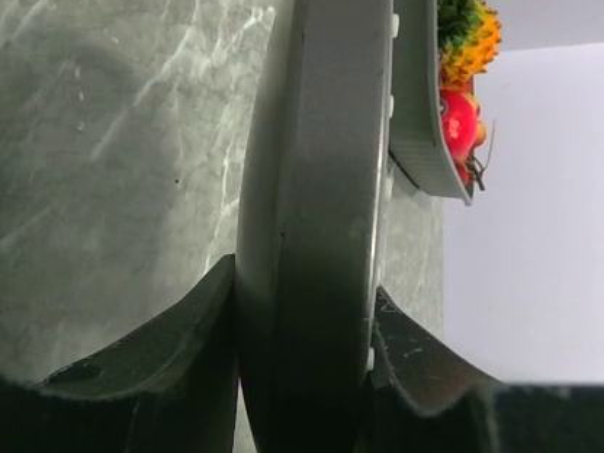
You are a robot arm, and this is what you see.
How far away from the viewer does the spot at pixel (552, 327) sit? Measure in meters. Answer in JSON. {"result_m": 0.884}
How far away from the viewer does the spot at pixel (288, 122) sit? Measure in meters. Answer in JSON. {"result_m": 0.073}
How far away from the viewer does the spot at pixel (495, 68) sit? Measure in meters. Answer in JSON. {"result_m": 0.954}
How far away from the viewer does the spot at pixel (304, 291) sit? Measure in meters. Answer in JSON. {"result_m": 0.072}
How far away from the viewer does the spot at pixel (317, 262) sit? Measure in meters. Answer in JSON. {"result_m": 0.072}
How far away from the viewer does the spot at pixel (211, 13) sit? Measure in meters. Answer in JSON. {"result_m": 0.249}
